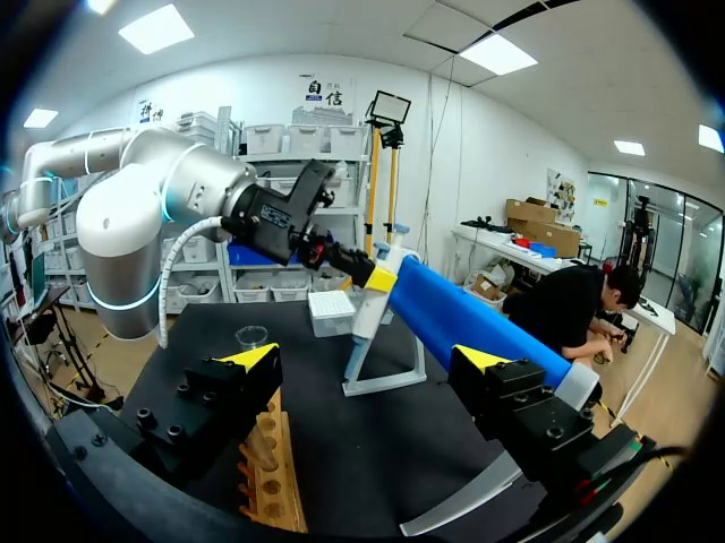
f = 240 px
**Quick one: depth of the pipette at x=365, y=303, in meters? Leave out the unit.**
0.284

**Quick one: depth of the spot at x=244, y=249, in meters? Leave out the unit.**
1.620

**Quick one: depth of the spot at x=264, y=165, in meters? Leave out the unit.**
1.904

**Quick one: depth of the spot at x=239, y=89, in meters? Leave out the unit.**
1.651

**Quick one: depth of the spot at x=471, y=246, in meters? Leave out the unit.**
2.779

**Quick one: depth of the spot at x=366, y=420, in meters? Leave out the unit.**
0.339

